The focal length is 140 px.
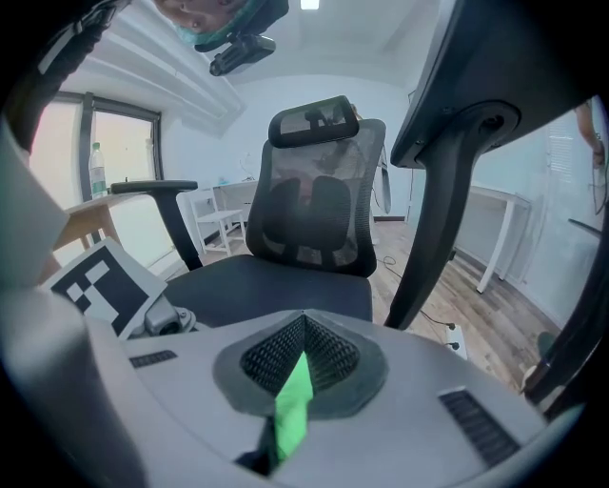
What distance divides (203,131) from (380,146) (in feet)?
7.30

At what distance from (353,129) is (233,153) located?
2247mm

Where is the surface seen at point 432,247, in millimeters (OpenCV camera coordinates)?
(110, 4, 100)

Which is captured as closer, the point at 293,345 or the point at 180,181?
the point at 293,345

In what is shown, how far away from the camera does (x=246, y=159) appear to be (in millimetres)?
2003

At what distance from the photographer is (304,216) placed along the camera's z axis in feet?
1.50

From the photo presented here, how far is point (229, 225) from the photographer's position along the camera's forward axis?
6.646 feet

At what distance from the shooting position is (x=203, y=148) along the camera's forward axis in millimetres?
1494

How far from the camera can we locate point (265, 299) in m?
0.29

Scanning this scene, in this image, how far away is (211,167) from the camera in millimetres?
1716

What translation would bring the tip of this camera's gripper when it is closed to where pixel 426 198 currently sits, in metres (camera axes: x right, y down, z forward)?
(0.121, -0.094, 0.001)

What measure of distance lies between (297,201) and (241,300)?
340 mm

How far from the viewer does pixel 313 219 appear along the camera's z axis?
445 millimetres

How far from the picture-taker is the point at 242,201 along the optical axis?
2033mm

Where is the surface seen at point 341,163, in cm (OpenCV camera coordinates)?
(11.4, -25.1, 41.4)

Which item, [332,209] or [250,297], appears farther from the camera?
[332,209]

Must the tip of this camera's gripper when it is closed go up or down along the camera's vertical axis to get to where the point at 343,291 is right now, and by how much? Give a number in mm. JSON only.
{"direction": "down", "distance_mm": 55}

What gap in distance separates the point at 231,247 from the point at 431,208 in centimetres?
182.9

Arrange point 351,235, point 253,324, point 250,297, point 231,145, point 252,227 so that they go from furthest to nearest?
1. point 231,145
2. point 252,227
3. point 351,235
4. point 250,297
5. point 253,324

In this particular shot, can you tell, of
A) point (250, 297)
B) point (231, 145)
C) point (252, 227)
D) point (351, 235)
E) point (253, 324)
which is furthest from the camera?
point (231, 145)

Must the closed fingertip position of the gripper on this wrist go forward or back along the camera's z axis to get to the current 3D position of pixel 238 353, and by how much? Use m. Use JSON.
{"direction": "back", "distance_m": 0.057}

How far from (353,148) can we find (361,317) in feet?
1.54

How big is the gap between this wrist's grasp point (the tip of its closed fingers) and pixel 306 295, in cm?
20.7

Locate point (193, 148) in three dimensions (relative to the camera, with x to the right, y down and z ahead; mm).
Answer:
(-1404, -1196, 1352)

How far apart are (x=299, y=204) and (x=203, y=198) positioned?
1.76m

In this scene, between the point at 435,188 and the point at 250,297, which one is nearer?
the point at 435,188

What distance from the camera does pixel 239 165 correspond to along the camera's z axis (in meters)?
2.01
